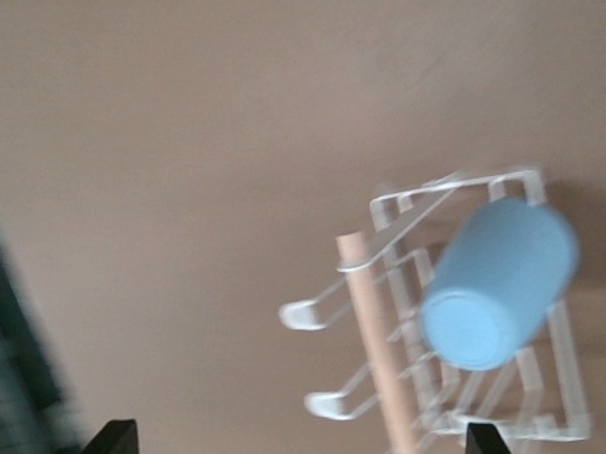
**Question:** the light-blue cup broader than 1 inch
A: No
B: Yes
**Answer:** B

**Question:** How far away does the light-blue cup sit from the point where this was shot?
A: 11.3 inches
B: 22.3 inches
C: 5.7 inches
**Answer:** A

